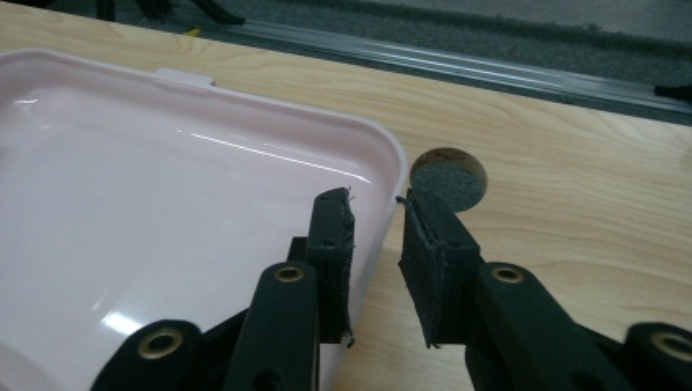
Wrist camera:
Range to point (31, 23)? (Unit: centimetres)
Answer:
37.2 cm
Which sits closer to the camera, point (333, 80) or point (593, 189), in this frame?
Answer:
point (593, 189)
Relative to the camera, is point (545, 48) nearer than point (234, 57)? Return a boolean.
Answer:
false
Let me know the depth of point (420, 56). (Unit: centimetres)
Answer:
109.7 cm
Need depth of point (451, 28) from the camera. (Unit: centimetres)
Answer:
115.8 cm
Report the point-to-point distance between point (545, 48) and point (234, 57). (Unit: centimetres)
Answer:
108.4 cm
